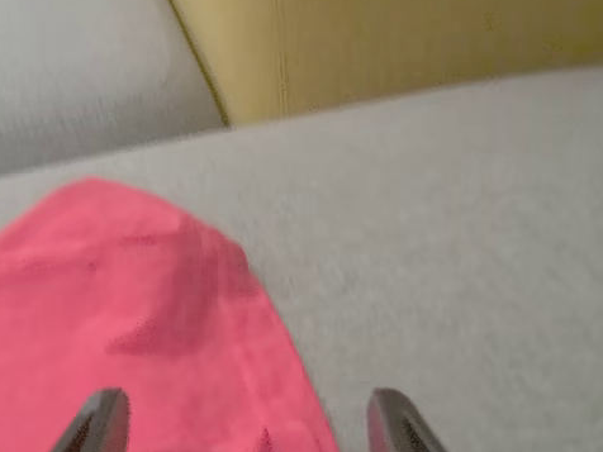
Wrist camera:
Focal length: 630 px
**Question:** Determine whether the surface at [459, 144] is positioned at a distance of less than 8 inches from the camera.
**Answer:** no

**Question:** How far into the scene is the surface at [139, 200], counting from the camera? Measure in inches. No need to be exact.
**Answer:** 8 inches.

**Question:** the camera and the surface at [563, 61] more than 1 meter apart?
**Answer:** no

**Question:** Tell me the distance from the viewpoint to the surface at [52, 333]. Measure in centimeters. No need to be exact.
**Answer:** Maybe 18 centimeters.

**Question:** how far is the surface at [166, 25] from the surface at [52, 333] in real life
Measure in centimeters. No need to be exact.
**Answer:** Best guess: 51 centimeters.

